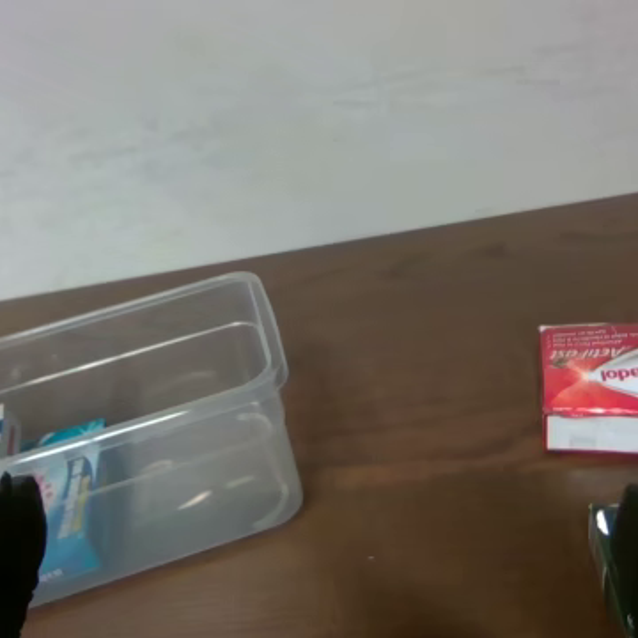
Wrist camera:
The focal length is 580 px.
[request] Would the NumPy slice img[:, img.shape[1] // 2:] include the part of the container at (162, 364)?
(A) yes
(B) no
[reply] (B)
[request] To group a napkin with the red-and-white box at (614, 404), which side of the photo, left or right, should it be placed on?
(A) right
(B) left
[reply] (A)
